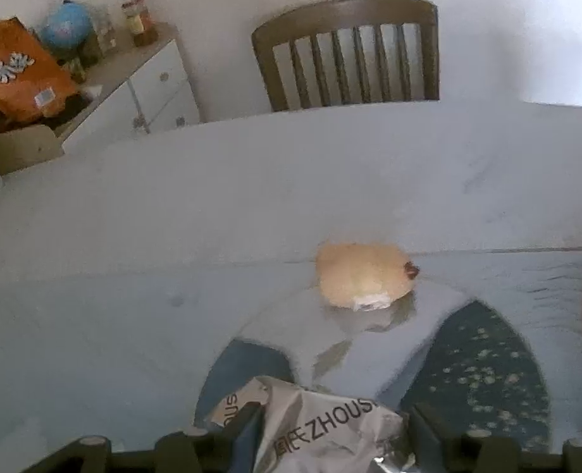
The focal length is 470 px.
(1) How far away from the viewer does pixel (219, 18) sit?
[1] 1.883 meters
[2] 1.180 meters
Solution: 2
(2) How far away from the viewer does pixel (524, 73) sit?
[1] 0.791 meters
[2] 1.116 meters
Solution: 2
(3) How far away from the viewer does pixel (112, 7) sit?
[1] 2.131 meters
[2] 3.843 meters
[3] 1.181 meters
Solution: 3
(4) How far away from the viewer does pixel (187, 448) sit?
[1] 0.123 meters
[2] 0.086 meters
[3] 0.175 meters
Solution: 2
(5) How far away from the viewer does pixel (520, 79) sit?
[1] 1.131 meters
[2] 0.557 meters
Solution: 1
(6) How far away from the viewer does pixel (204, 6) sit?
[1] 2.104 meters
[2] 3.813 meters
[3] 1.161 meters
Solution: 3
